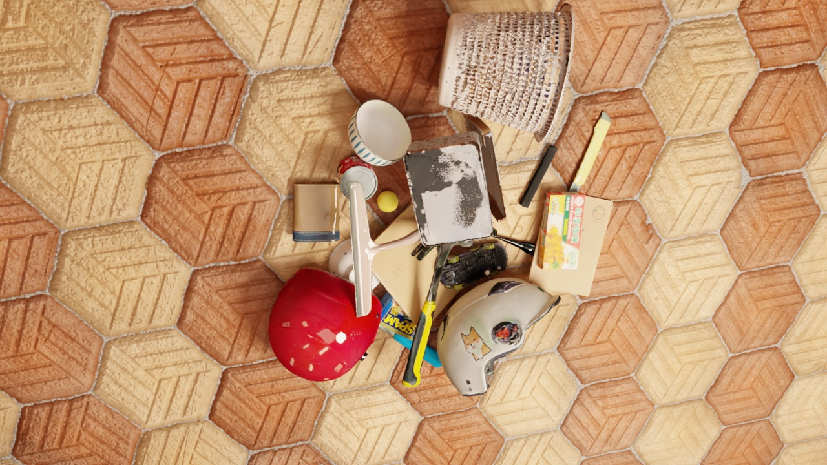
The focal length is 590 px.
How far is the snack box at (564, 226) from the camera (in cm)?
119.1
